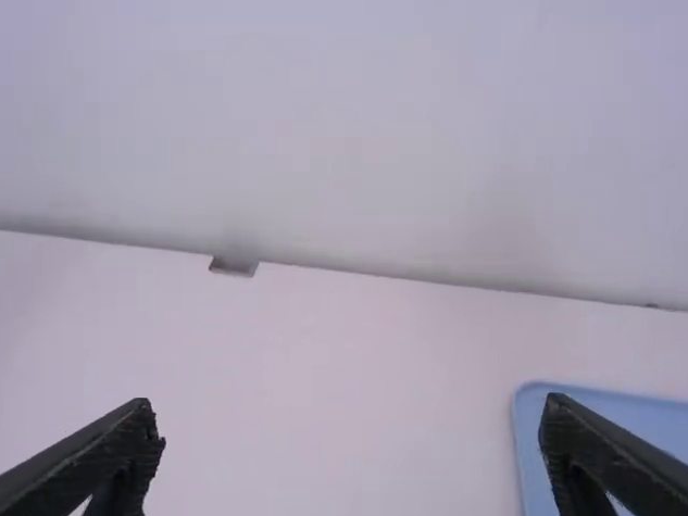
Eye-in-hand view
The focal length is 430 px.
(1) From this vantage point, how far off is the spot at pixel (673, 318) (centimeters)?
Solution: Approximately 53.2 cm
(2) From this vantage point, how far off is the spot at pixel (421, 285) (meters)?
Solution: Approximately 0.569 m
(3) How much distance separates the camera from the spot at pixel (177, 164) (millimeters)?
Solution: Approximately 540 mm
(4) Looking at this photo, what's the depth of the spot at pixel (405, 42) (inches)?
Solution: Approximately 15.8 in
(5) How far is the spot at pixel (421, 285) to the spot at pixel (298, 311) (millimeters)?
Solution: Approximately 166 mm
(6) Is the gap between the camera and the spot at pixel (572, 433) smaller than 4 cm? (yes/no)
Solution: No
